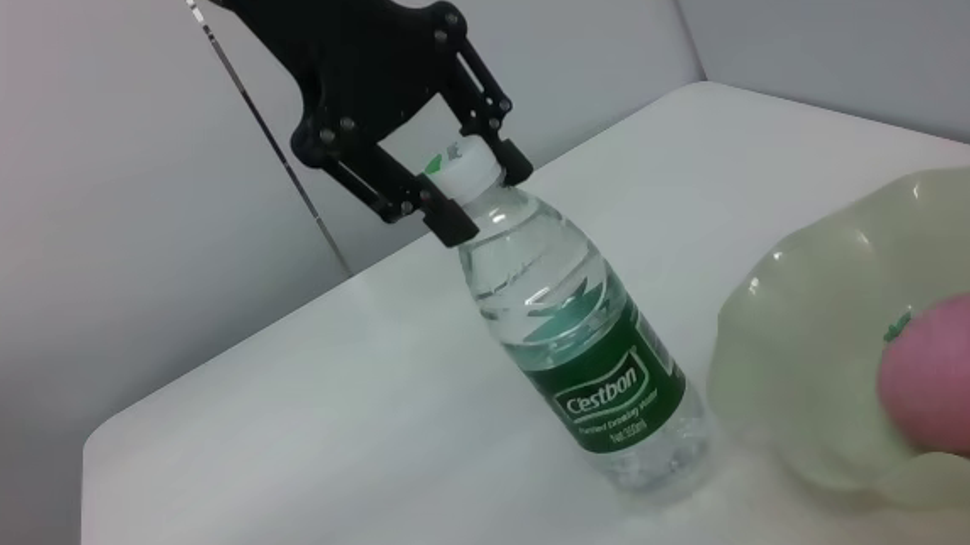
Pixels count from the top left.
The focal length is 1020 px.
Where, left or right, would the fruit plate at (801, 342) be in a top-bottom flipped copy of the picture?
right
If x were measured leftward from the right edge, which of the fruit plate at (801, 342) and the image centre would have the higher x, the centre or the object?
the centre
